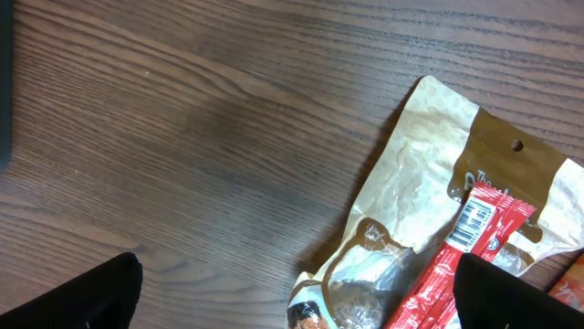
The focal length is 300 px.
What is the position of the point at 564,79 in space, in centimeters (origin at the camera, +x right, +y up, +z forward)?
(17.0, 5.4, 18.4)

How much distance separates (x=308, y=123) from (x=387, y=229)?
90 millimetres

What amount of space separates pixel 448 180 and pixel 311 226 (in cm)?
10.1

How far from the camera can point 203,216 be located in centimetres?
23.5

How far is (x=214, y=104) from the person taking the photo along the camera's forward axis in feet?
0.686

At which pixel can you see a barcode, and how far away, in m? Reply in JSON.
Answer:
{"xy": [474, 222], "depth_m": 0.173}

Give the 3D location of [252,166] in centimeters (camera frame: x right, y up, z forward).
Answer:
(-3.0, -0.1, 22.0)

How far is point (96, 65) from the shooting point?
0.209m

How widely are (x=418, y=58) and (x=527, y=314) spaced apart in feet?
0.532

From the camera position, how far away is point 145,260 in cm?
25.3

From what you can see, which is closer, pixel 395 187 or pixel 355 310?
pixel 395 187

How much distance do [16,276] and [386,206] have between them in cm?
33.4

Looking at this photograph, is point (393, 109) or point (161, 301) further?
point (161, 301)

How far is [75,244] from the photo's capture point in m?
0.255

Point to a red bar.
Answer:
(456, 260)

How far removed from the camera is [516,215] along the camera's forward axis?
6.65 inches

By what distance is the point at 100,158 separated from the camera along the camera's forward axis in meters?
0.229

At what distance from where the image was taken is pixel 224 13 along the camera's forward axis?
0.192 m

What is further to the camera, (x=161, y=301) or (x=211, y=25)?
(x=161, y=301)
